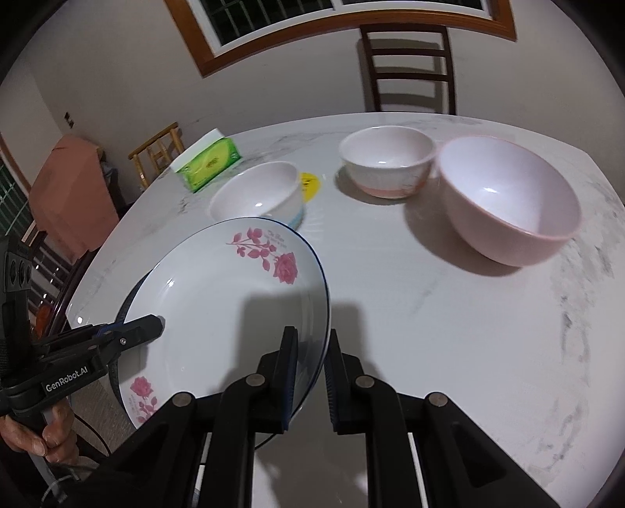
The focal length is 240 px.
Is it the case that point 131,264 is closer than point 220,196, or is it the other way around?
point 220,196

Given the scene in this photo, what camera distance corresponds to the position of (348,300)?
0.689 ft

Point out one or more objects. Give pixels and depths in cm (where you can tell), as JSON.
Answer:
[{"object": "yellow sticker", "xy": [311, 184], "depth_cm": 33.5}, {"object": "dark wooden chair", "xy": [408, 67]}]

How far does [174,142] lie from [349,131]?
127.4 centimetres

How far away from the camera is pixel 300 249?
14.6 centimetres

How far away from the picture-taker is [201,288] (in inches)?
7.15

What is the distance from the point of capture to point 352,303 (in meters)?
0.207

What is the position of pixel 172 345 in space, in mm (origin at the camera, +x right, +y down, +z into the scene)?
(-108, 59, 162)

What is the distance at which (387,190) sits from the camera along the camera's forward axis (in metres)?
0.237

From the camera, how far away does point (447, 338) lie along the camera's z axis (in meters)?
0.163

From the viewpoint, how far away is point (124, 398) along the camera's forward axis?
0.378ft

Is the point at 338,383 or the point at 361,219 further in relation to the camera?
the point at 361,219

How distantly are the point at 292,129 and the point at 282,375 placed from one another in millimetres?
565

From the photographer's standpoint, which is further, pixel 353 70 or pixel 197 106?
pixel 197 106

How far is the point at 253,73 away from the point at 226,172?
85.9 cm

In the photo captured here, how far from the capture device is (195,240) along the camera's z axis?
0.185 meters

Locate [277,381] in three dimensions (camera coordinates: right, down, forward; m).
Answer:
(-0.011, 0.039, 0.078)

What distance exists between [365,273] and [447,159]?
0.446ft
